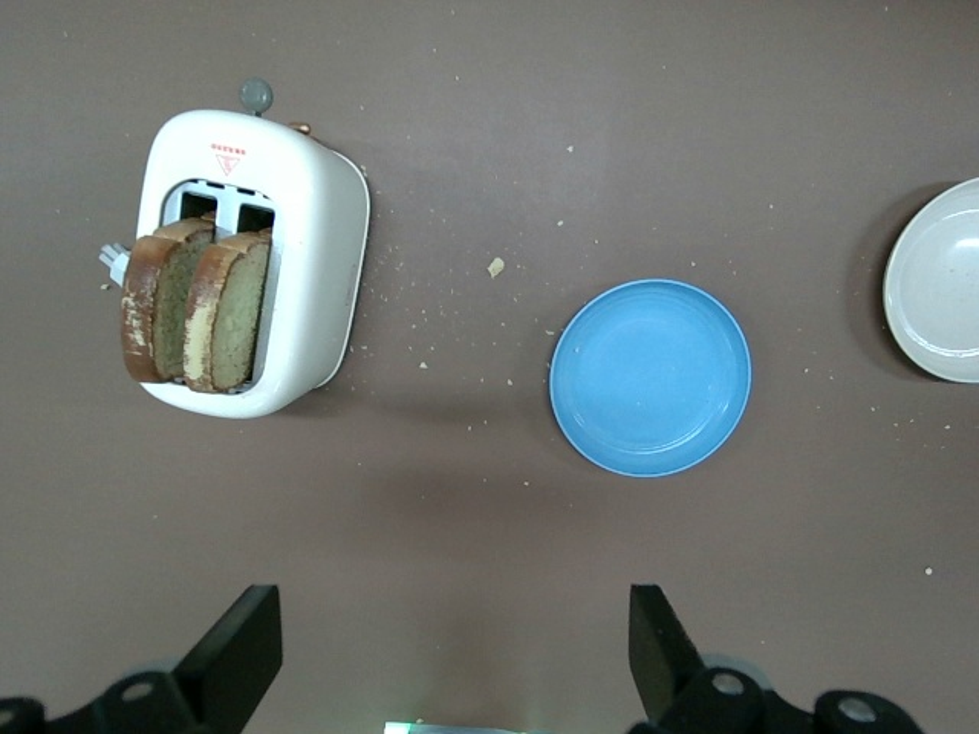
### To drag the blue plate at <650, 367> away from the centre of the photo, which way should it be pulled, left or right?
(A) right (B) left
A

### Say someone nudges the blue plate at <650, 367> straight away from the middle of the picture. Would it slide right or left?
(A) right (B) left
A

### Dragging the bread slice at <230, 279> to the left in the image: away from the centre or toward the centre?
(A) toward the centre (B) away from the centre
B

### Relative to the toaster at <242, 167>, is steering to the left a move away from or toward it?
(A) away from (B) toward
B

